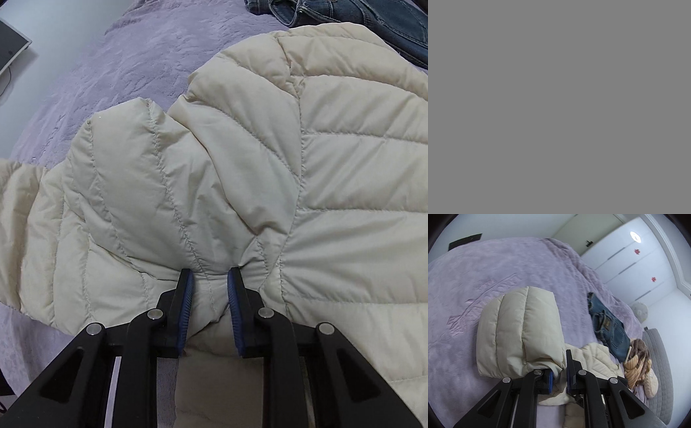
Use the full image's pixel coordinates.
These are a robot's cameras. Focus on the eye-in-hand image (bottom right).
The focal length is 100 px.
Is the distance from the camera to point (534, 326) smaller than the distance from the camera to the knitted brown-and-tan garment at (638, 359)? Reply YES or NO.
YES
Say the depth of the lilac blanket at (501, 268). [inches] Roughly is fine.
It's roughly 9 inches from the lens.
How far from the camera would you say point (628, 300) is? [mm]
Its depth is about 1911 millimeters.
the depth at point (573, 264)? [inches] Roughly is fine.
That's 27 inches.
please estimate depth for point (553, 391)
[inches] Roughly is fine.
Maybe 4 inches.
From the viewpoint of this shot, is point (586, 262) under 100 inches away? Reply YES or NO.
YES
